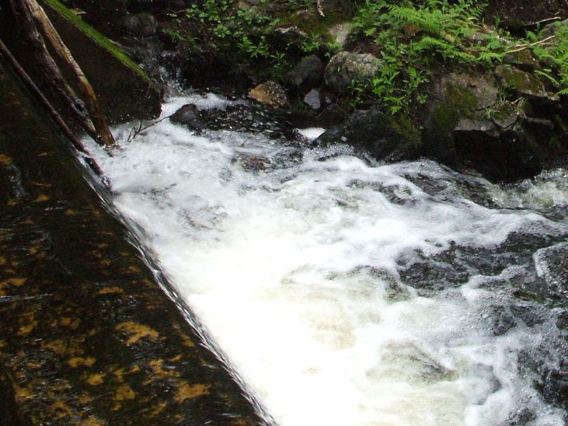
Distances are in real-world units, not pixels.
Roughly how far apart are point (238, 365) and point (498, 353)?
170 centimetres

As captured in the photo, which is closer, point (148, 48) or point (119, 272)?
point (119, 272)

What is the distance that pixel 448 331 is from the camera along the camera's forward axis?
202 inches

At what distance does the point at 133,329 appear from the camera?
3.59 metres

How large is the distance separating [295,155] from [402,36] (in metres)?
1.75

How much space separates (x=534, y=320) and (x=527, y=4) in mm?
4943

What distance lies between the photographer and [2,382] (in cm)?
322

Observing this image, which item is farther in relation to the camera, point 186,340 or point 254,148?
point 254,148

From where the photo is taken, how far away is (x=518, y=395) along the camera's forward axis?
4619mm

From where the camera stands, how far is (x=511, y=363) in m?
4.87

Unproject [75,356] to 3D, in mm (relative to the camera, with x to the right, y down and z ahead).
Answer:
(-856, 593, 3381)

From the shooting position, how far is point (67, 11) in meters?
7.79

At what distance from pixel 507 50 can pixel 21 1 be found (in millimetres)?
4402

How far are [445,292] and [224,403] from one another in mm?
2688

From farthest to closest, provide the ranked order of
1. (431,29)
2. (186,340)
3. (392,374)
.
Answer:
(431,29) > (392,374) > (186,340)

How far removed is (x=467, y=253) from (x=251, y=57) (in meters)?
3.48

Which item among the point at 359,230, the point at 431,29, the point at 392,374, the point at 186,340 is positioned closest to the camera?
the point at 186,340

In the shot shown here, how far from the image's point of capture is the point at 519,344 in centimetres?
503

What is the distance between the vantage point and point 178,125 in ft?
24.9

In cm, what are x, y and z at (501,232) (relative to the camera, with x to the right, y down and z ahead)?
(184, 17, 624)

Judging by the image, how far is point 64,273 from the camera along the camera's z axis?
386 centimetres

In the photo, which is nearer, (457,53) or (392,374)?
(392,374)

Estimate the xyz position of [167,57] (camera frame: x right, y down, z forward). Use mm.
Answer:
(-1232, -1678, 8306)
